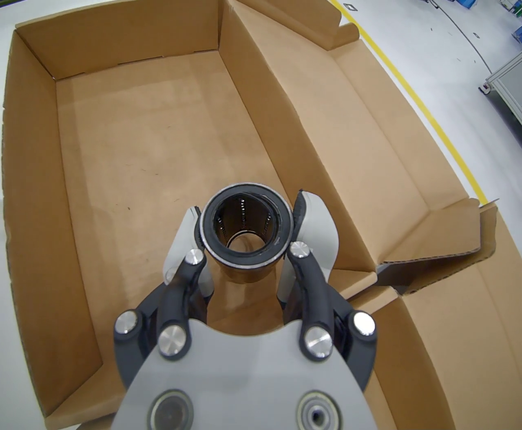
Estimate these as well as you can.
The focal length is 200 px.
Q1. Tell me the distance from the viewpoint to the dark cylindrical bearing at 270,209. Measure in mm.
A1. 111 mm

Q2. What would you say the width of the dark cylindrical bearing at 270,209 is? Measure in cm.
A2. 4.8 cm

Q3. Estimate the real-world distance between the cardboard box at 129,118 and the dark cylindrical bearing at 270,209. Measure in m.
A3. 0.202 m

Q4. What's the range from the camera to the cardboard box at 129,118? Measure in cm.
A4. 20.9 cm

